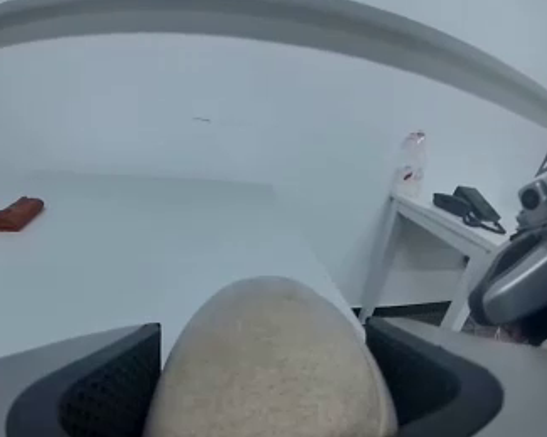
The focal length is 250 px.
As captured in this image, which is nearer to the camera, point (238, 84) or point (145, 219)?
point (145, 219)

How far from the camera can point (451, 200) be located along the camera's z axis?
0.834 m

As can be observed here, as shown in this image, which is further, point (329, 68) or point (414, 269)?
point (414, 269)

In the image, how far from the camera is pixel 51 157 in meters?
0.848

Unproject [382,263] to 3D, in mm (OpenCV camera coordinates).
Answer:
(521, 216, 1153)

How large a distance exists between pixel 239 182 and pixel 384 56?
77.6cm

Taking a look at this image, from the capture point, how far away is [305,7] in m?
0.752

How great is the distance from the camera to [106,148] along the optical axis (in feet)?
2.867

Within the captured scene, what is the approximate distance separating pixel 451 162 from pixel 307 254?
1.030m

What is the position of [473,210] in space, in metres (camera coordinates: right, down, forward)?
(0.736, -0.022, 0.794)

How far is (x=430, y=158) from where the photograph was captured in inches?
40.36

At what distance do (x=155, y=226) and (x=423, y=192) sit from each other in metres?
1.108

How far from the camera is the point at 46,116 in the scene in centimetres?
79.2

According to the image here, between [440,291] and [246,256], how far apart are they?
1384 millimetres

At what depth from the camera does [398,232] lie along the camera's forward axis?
3.580 ft

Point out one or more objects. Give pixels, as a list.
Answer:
- pouch [268,409]

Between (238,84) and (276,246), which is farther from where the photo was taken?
(238,84)

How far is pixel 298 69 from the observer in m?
0.856
